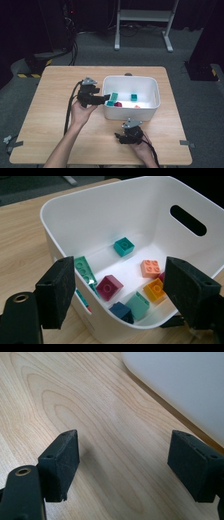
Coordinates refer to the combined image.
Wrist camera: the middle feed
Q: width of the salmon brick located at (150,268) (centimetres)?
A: Best guess: 4 cm.
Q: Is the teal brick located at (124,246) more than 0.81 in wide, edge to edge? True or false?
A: True
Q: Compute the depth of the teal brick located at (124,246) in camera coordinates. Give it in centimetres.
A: It's about 32 cm away.
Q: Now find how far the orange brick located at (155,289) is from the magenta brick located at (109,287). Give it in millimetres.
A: Roughly 91 mm.
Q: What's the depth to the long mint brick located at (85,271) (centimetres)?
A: Somewhere near 27 cm.
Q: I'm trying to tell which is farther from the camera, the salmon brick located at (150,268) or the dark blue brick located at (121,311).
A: The salmon brick is the more distant one.
